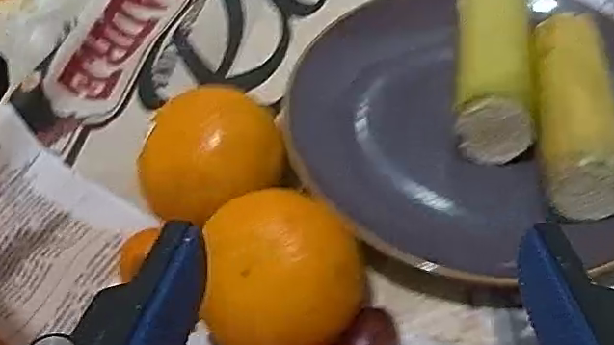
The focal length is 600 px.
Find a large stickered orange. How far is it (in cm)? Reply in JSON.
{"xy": [212, 147], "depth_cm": 22.7}
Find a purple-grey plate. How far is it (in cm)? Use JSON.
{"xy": [367, 99], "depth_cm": 28.9}
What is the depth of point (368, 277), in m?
0.228
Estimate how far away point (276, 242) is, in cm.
18.9
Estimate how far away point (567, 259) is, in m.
0.095
